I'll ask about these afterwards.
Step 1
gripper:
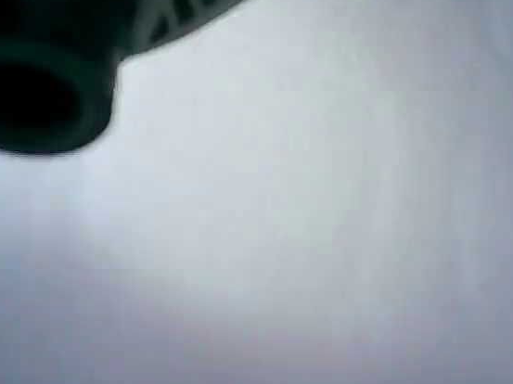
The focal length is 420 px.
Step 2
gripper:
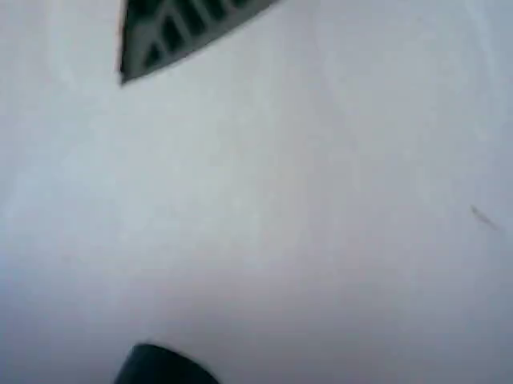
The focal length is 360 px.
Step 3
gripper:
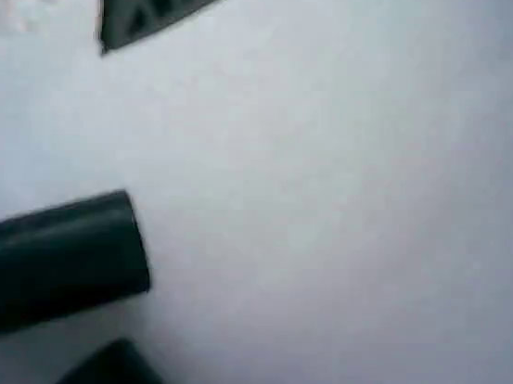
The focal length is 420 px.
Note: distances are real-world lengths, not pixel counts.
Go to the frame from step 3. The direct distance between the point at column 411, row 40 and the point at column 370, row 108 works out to 0.033 m.
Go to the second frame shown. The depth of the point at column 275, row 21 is 0.163 m.
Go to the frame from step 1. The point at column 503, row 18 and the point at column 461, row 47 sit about 0.016 m from each other.
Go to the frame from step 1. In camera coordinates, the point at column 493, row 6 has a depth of 0.136 m.
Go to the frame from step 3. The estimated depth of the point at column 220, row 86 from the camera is 0.180 m.
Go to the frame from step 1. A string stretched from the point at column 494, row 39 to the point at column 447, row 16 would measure 0.019 m.
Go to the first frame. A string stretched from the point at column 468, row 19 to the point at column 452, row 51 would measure 0.011 m.
